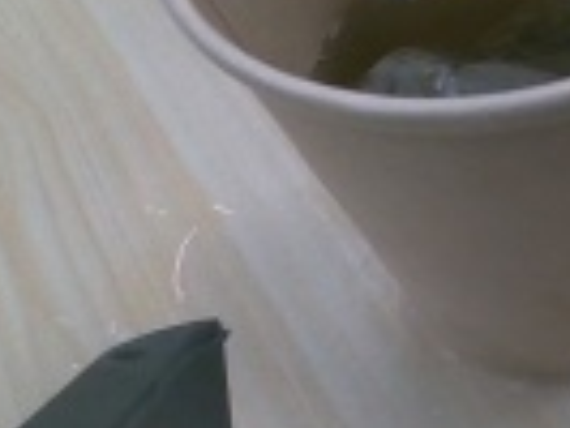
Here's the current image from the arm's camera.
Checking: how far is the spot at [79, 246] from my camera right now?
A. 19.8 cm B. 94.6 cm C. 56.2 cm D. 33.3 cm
A
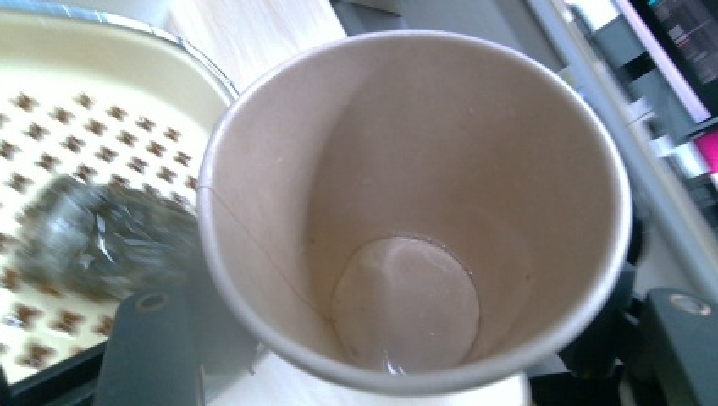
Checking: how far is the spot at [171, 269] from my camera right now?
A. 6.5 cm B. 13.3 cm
B
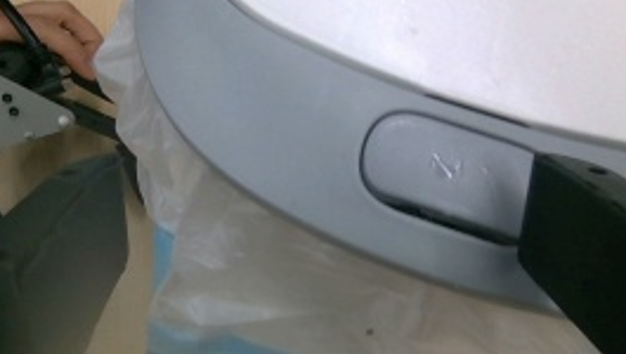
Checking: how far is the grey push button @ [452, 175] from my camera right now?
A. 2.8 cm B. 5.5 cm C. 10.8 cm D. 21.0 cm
C
